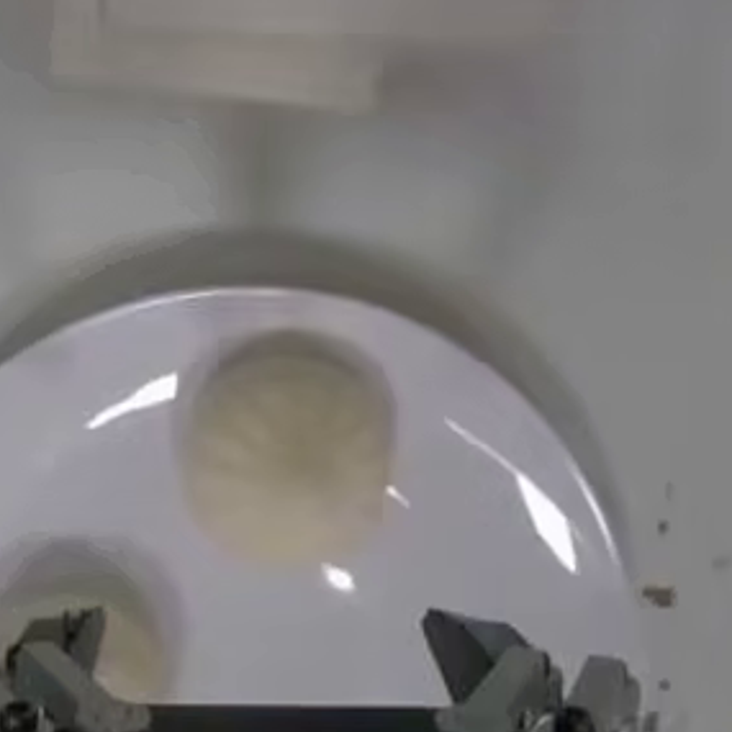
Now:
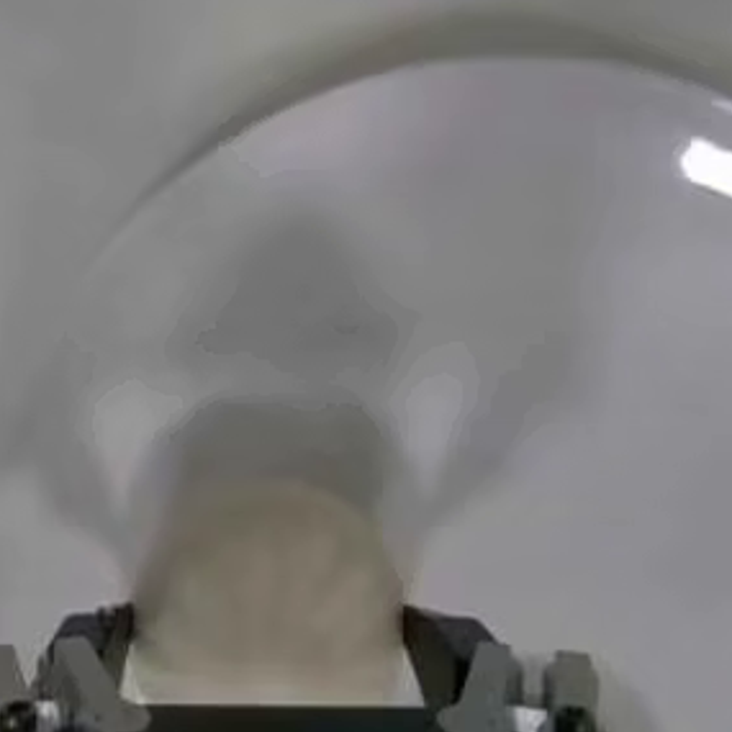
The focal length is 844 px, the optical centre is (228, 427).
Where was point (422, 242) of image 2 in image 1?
[184, 413]
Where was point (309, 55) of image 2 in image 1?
[100, 259]
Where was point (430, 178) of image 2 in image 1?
[186, 368]
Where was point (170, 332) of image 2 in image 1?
out of view
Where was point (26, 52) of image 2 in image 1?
out of view
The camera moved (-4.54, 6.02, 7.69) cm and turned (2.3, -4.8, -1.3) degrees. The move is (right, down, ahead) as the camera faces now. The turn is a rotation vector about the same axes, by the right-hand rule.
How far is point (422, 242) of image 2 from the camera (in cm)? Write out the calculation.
In image 1: (184, 413)
Lens distortion: small
Without the rotation = (184, 413) rotated by (-2.3, 4.8, 1.3) degrees = (255, 447)
Shift in y = 447 - 242 = 205 px
Pixels from centre = 447 - 427 = 20 px
Depth = (focal length * move down - pixels from centre * move ahead) / shift = (844 * 6.02 - 20 * 7.69) / 205 = (5080.88 - 153.8) / 205 = 4927.08 / 205 = 24.0 cm
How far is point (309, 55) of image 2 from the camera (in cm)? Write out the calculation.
In image 1: (100, 259)
Lens distortion: small
Without the rotation = (100, 259) rotated by (-2.3, 4.8, 1.3) degrees = (176, 293)
Shift in y = 293 - 55 = 238 px
Pixels from centre = 293 - 427 = -134 px
Depth = (focal length * move down - pixels from centre * move ahead) / shift = (844 * 6.02 - (-134) * 7.69) / 238 = (5080.88 - (-1030.46)) / 238 = 6111.34 / 238 = 25.7 cm
